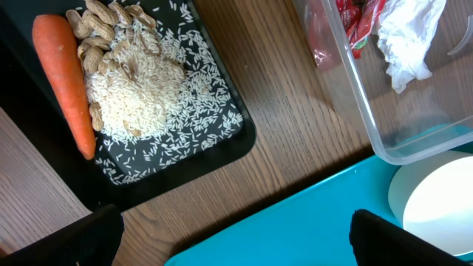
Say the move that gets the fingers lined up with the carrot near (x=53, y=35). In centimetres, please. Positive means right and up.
(-15.2, 5.8)
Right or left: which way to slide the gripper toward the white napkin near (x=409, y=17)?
right
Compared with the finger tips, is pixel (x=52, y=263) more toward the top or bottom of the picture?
bottom
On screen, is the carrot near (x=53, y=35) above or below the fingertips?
above
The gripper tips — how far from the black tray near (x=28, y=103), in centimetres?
24.3
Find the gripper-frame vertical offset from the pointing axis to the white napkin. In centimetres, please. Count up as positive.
7.2
